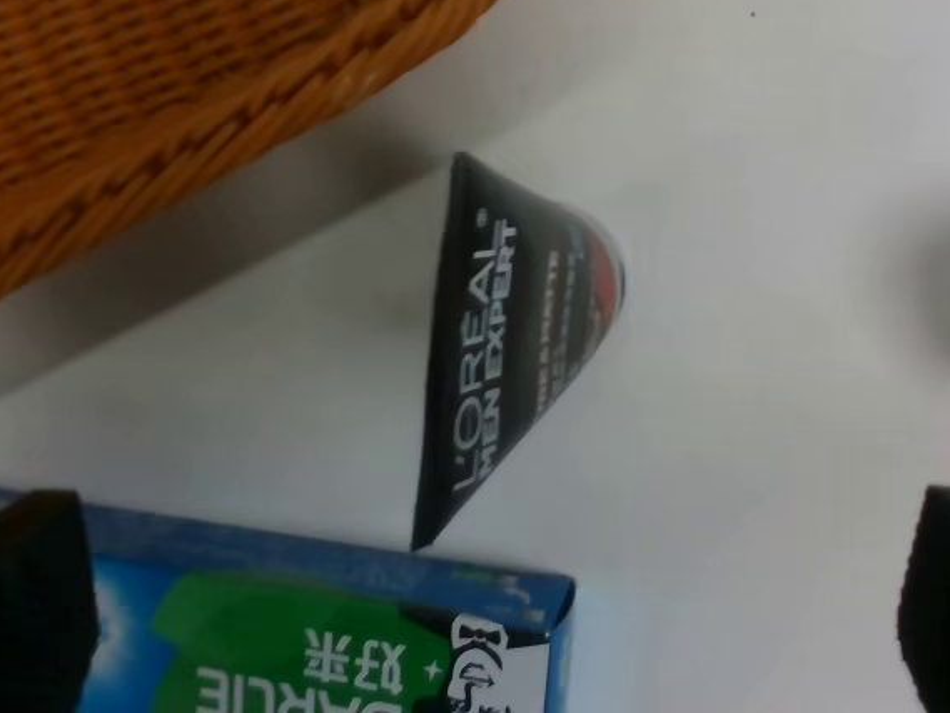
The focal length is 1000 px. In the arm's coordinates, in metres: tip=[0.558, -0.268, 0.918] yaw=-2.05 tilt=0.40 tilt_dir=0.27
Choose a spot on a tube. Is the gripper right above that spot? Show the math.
Tube: pixel (503, 344)
Spot straight below the gripper: (666, 356)
Error right in the picture ≈ -0.024 m
Error up in the picture ≈ 0.016 m
Picture right, in the arm's axes = (cos(yaw), sin(yaw)) = (cos(-2.05), sin(-2.05)) = (-0.461, -0.887)
Picture up, in the arm's axes = (-sin(yaw), cos(yaw)) = (0.887, -0.461)
Move = error right × picture right + error up × picture up = -0.024 × (-0.461, -0.887) + 0.016 × (0.887, -0.461) = (0.025, 0.014) m
New position = tip + move = (0.558, -0.268) + (0.025, 0.014) = (0.583, -0.254) m
Length of the move = √(0.025² + 0.014²) = 0.029 m
Lined up (within 0.02 m)? 0.029 ≥ 0.02, so no
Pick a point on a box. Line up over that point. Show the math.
Box: pixel (309, 632)
Spot straight below the gripper: (666, 356)
Error right in the picture ≈ -0.101 m
Error up in the picture ≈ -0.081 m
Picture right, in the arm's axes = (cos(yaw), sin(yaw)) = (cos(-2.05), sin(-2.05)) = (-0.461, -0.887)
Picture up, in the arm's axes = (-sin(yaw), cos(yaw)) = (0.887, -0.461)
Move = error right × picture right + error up × picture up = -0.101 × (-0.461, -0.887) + (-0.081) × (0.887, -0.461) = (-0.025, 0.127) m
New position = tip + move = (0.558, -0.268) + (-0.025, 0.127) = (0.533, -0.141) m
Length of the move = √((-0.025)² + 0.127²) = 0.129 m
Lined up to begin with (within 0.02 m)? 0.129 ≥ 0.02, so no
